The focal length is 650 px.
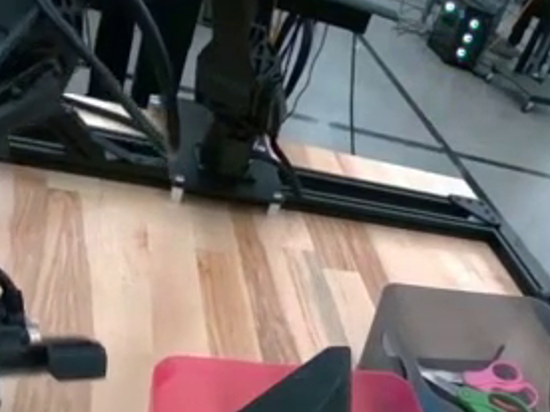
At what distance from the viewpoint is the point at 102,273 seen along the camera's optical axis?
58.2cm

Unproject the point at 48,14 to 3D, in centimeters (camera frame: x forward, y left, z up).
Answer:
(35.3, 10.8, 9.3)

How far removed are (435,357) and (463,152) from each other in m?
3.318

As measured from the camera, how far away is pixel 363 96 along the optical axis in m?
3.981

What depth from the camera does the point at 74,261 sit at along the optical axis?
1.919 feet

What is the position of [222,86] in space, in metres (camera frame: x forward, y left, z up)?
(0.671, 0.048, 0.116)

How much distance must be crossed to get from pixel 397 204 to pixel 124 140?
1.108 feet

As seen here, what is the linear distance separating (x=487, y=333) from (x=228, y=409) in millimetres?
284

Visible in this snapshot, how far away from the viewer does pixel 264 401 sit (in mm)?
83

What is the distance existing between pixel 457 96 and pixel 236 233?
13.959 ft

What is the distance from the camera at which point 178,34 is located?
3.691 feet

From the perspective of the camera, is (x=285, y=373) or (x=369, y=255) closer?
(x=285, y=373)

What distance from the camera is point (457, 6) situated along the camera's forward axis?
522.0cm

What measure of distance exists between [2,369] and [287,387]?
1.030 ft

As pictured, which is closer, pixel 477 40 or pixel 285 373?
pixel 285 373

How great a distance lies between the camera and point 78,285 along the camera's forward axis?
56.0 cm

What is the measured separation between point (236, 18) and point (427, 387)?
0.369 metres

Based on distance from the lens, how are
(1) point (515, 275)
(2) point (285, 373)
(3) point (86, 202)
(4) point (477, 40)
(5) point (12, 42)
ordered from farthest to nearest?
(4) point (477, 40)
(1) point (515, 275)
(3) point (86, 202)
(2) point (285, 373)
(5) point (12, 42)

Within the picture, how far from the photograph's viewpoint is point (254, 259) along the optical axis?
66.3 cm

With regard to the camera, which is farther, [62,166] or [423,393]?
[62,166]

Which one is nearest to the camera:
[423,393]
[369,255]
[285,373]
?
[285,373]

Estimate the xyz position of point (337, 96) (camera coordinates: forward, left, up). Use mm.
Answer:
(3821, -375, 630)

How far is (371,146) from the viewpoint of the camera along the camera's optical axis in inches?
133.51
